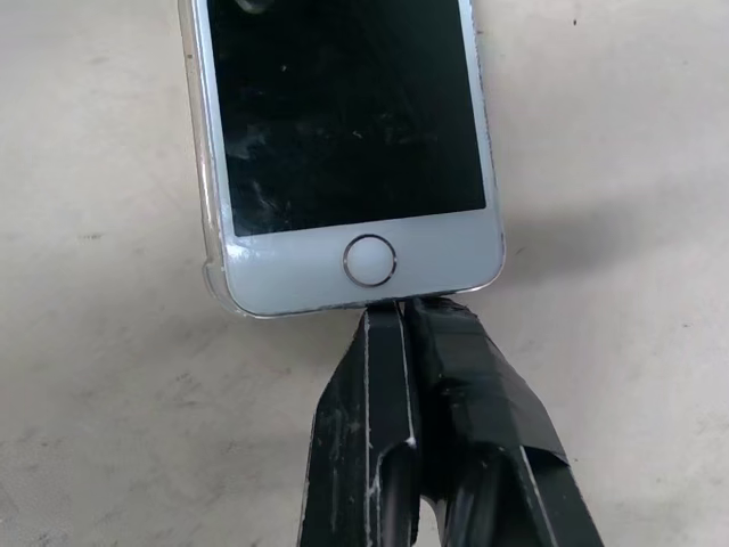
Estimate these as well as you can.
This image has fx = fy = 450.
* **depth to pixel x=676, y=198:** 4.4 in.
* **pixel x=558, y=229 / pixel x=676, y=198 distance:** 1.3 in.
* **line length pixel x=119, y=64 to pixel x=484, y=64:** 3.1 in.
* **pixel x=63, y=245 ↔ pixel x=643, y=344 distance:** 5.4 in.
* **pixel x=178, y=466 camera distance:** 3.8 in.
